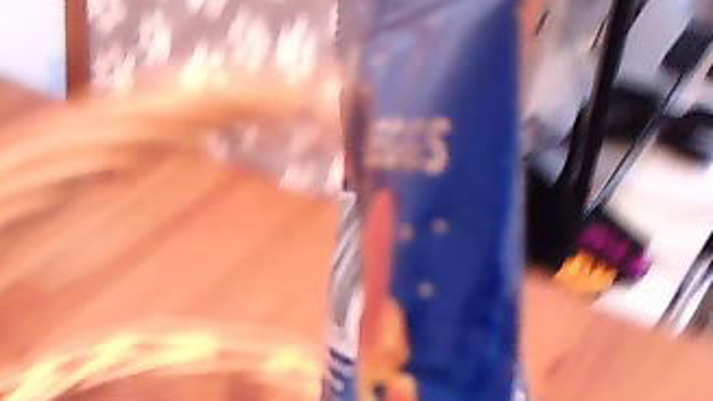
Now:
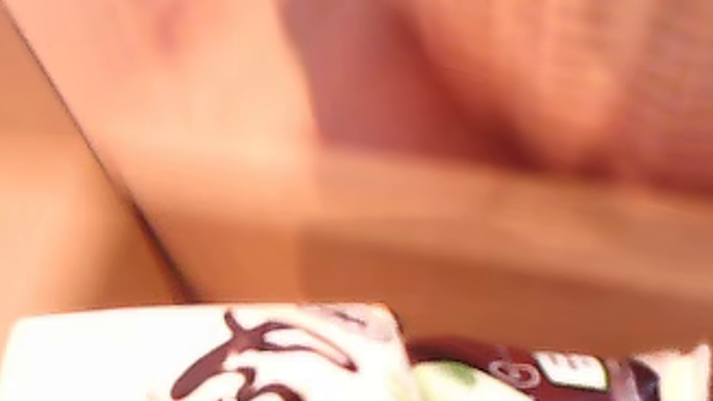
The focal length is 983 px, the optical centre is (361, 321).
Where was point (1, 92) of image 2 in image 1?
out of view
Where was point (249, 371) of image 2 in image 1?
out of view
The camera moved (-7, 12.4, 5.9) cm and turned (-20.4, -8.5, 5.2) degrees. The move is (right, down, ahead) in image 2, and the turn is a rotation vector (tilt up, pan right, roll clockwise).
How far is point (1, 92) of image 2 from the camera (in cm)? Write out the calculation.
Match in image 1: out of view, so can't triangulate
Depth by eye ≈ 29.4 cm
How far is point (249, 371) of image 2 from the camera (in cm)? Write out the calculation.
Match in image 1: out of view, so can't triangulate
Depth by eye ≈ 12.0 cm
